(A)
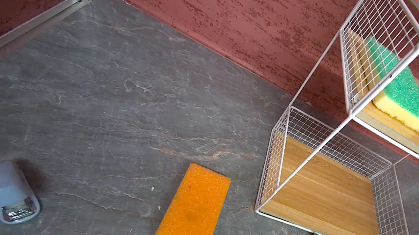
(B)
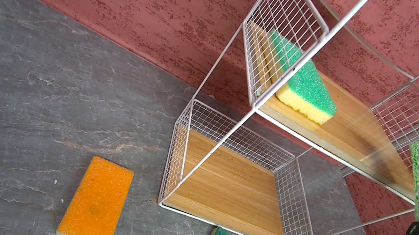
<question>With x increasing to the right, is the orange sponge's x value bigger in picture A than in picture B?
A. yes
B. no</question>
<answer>A</answer>
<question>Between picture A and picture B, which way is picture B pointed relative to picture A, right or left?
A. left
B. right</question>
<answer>B</answer>
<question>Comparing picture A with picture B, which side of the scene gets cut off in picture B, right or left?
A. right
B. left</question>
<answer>B</answer>
